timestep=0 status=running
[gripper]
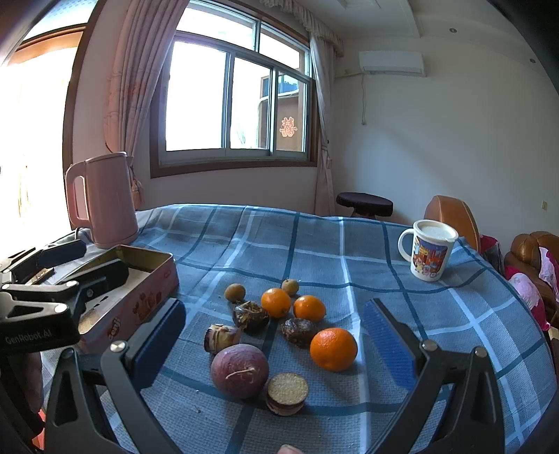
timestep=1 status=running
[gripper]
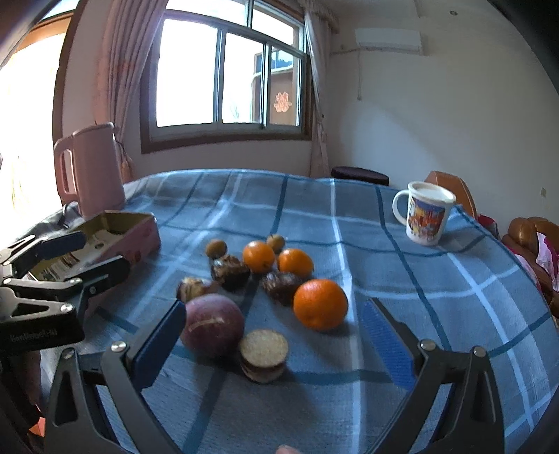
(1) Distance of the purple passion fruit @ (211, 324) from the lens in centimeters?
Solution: 12.3 cm
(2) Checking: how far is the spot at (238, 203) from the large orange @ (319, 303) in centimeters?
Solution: 31.0 cm
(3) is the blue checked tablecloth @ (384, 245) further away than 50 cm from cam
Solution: Nope
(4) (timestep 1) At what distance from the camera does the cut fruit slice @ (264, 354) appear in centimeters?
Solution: 12.5 cm
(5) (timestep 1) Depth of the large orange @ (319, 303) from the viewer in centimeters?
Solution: 15.9 cm
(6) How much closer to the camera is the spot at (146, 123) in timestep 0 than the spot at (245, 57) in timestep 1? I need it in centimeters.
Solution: 40.2 cm
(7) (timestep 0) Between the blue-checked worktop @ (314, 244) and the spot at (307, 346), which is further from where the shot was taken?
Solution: The blue-checked worktop @ (314, 244)
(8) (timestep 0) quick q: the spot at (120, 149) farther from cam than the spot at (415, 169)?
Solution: Nope
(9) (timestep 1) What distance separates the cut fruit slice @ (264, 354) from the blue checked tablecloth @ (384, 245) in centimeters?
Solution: 27.5 cm
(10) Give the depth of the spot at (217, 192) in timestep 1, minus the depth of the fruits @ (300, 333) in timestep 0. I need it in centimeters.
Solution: 24.2 cm
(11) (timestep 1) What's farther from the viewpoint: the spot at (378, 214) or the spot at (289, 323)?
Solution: The spot at (378, 214)
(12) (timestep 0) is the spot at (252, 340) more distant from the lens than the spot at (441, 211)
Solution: Nope
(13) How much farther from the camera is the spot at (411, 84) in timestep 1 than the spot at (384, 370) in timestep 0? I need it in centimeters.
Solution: 131.6 cm
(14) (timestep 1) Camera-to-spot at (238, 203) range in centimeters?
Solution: 42.3 cm
